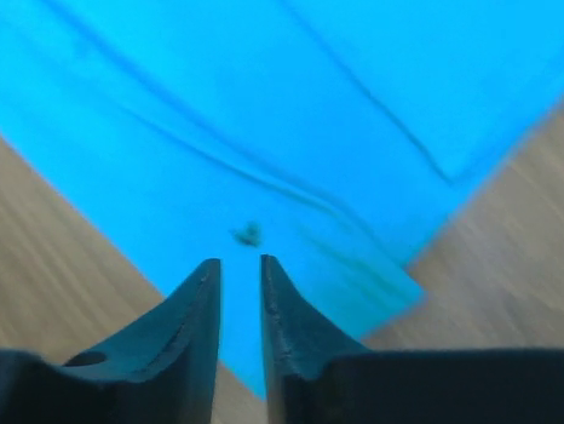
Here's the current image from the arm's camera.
Query: I want to know how far point (229,285) is from the camera. (in cm)
Result: 22.4cm
Query: Estimate the distance from the camera to point (98,259). (in cm)
Result: 23.6cm
Query: Which is the closer of the two, point (127,7) or point (454,390)?
Result: point (454,390)
Query: Tell me the distance between point (98,259) and point (127,7). (in cm)
Result: 12.3cm
Query: Could you estimate how far point (400,91) is from the camera in cm?
Result: 20.6cm
